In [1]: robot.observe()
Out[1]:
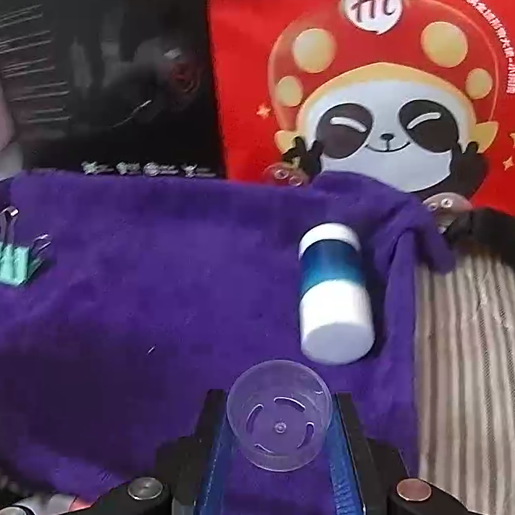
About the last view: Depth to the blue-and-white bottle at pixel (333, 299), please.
about 21.6 centimeters

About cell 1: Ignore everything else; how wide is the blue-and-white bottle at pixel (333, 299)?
about 3.6 centimeters

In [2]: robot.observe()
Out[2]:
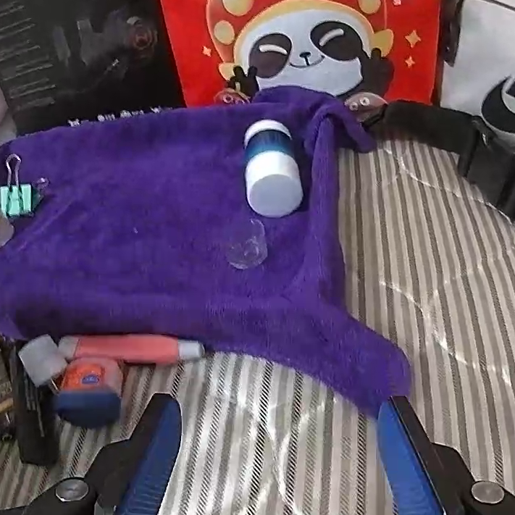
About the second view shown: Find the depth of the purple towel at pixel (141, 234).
about 30.2 centimeters

